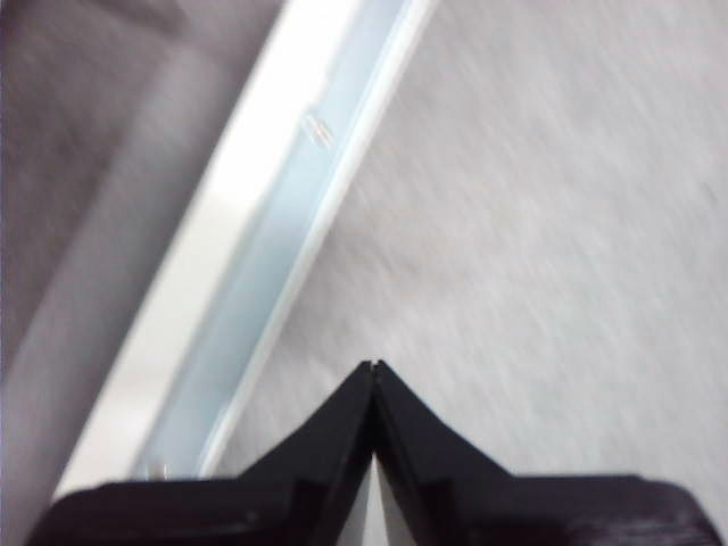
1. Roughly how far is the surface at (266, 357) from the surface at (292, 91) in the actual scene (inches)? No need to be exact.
4 inches
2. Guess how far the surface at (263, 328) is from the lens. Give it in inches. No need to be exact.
8 inches
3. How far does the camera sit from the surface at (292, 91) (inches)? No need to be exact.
8 inches
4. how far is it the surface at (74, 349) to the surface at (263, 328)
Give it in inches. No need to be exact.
3 inches
